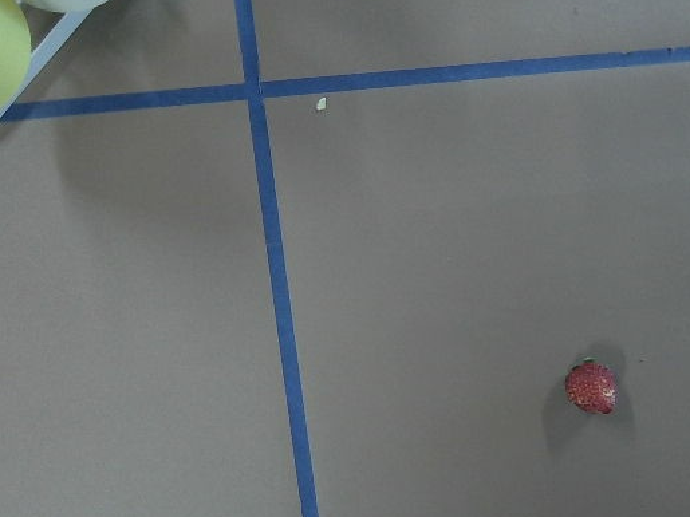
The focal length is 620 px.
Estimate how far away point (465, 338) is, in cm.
39.3
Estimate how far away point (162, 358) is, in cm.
37.2
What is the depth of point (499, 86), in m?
0.390
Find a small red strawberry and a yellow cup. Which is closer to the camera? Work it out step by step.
Small red strawberry: at (591, 383), depth ≈ 37.4 cm
Yellow cup: at (14, 31), depth ≈ 27.8 cm
Compare the depths: 27.8 < 37.4
Closer to the camera: yellow cup
